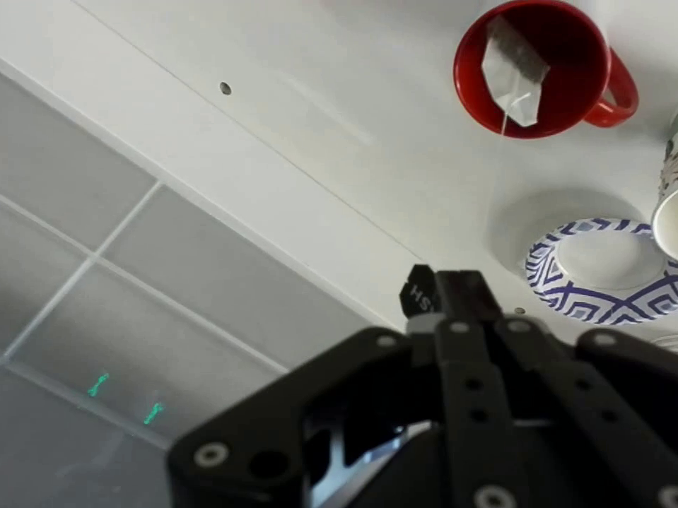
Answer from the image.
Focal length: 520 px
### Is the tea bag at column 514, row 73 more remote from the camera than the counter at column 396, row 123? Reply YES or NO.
NO

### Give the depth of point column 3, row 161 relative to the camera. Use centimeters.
44.3 cm

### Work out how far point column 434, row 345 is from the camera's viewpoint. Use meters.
0.121 m

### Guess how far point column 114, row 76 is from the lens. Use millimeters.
516 mm

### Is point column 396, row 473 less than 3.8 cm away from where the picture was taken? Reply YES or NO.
NO

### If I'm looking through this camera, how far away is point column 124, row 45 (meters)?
0.536 m

